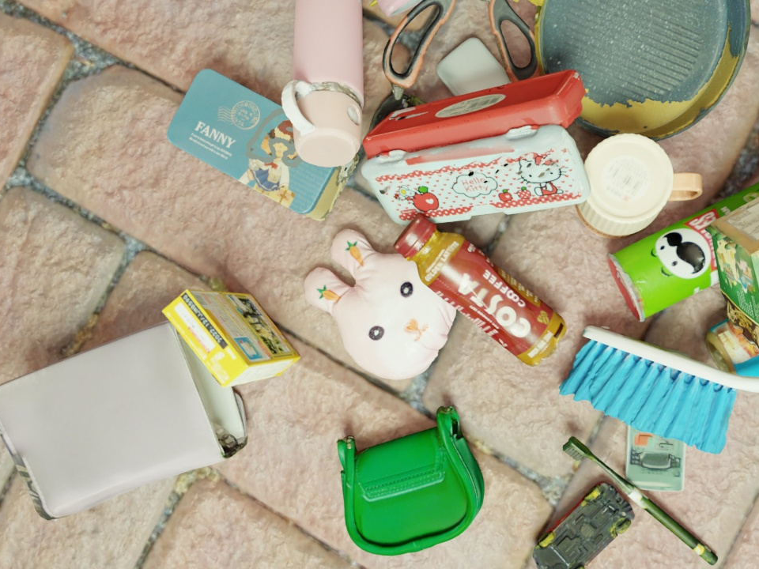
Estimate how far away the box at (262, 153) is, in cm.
72.4
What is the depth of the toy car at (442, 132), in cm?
71.3
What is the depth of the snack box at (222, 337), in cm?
67.7
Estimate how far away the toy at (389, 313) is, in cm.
71.3
